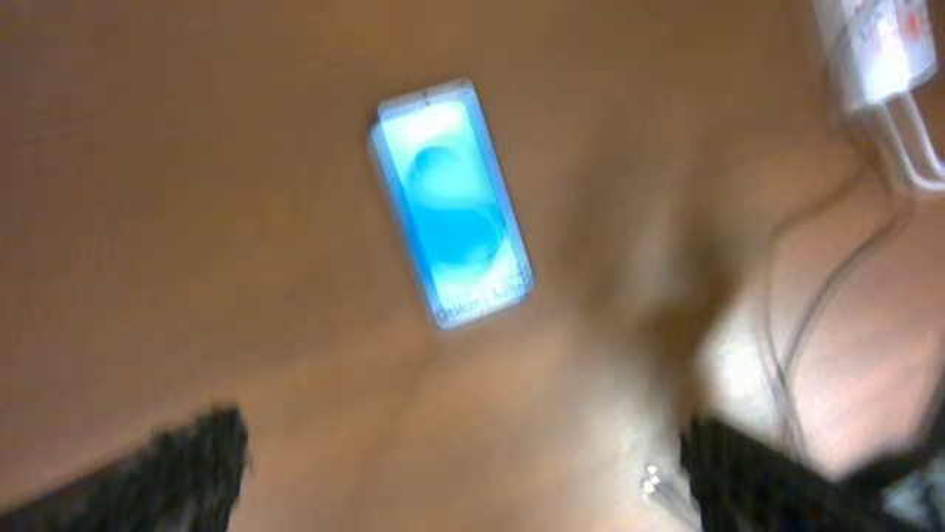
the phone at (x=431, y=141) lateral side relative to the gripper: left
the phone forward separation from the gripper tips along the tool axis (mm): 284
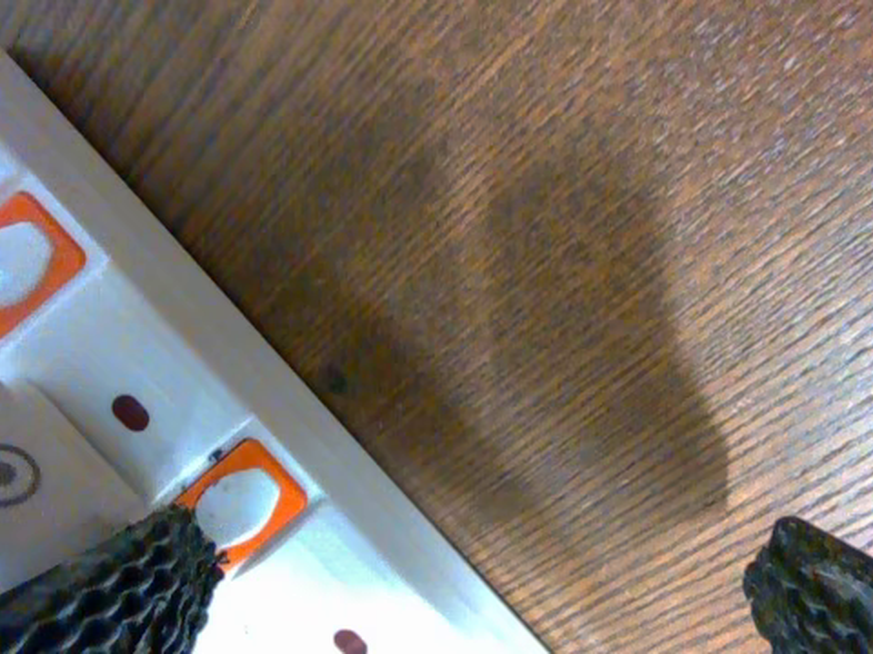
the white power strip lateral side relative to the gripper: left
the white power strip forward separation from the gripper tips along the tool axis (mm): 14
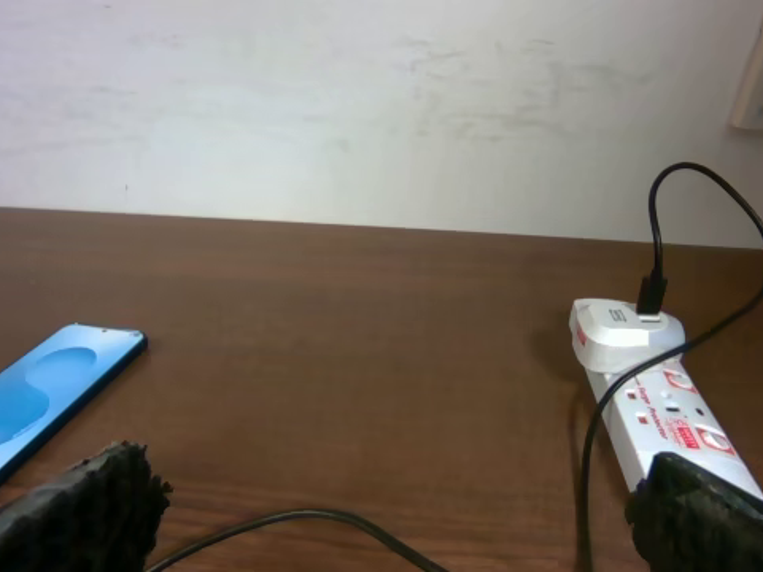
the white adapter lateral side relative to the gripper: right
the white adapter forward separation from the gripper tips along the tool axis (mm): 186
